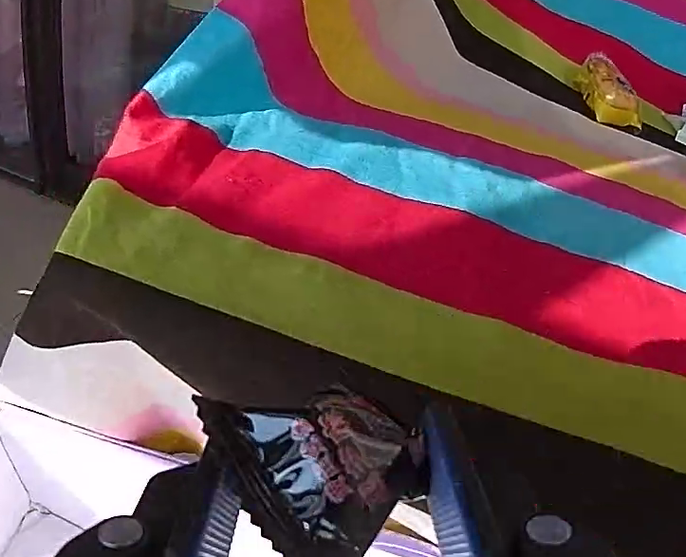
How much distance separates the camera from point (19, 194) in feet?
4.73

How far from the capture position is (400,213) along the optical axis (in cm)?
24.5

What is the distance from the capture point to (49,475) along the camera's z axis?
11.70 inches

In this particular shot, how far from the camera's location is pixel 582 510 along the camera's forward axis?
0.15m

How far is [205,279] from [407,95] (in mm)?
239

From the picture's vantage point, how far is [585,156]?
13.70 inches

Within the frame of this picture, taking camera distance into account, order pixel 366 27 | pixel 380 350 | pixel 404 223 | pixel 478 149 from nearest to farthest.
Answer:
pixel 380 350, pixel 404 223, pixel 478 149, pixel 366 27

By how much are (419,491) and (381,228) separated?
5.59 inches

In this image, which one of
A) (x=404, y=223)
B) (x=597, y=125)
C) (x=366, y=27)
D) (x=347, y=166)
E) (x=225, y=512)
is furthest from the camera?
(x=597, y=125)

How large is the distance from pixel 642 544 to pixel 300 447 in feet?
0.37

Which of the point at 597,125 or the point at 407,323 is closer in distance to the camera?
the point at 407,323

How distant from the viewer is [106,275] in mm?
186

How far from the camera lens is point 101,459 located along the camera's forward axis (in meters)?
0.27

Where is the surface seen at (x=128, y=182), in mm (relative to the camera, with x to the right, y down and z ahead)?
(-87, -39, 226)

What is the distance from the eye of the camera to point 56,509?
1.056 ft

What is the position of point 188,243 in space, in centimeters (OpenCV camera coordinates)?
(-5.5, -1.3, 20.5)

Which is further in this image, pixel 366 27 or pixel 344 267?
pixel 366 27

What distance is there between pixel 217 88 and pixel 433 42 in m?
0.20

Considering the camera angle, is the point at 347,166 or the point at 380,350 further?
the point at 347,166

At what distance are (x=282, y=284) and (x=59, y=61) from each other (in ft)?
4.67

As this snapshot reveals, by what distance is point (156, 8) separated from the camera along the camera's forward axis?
4.015 feet

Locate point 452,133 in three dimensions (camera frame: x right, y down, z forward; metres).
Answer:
(0.064, -0.085, 0.333)

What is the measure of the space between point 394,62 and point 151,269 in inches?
10.35
